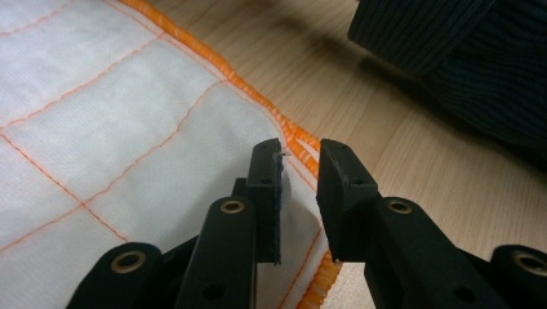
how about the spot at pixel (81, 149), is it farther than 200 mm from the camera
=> no
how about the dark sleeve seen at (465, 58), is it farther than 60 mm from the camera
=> yes
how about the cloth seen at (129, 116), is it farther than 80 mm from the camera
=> yes
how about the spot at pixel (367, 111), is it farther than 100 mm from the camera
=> yes
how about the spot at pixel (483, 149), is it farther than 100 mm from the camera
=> yes
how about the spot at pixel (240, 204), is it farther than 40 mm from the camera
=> yes
